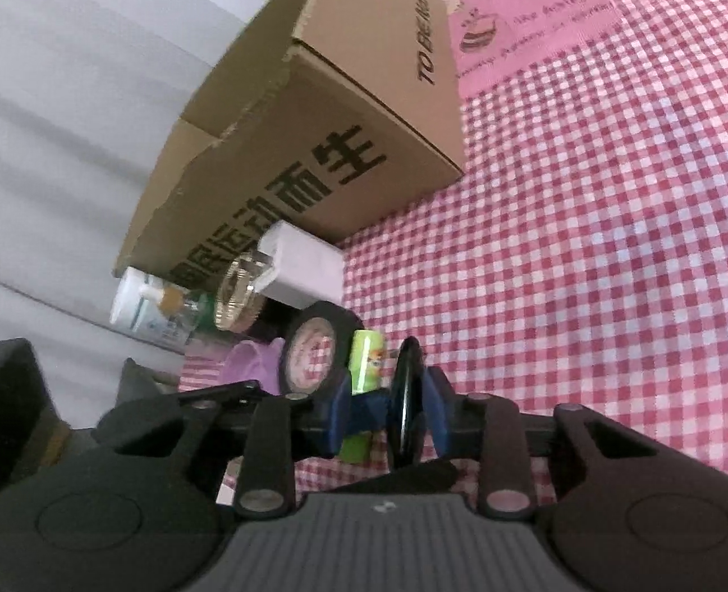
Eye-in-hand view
<question>From where this photo was taken, how far away is the point at (x=671, y=335)?</question>
<answer>0.104 m</answer>
<question>Depth to the point at (x=388, y=49), please.</question>
<answer>0.180 m</answer>
<question>Looking at this photo, is the point at (x=281, y=210) or the point at (x=151, y=157) farther from where the picture was taken?</question>
<answer>the point at (x=151, y=157)</answer>
<question>Camera distance of the point at (x=152, y=355)?</question>
<answer>1.096 m</answer>
<question>depth from camera for the point at (x=324, y=452)</question>
<answer>0.092 m</answer>
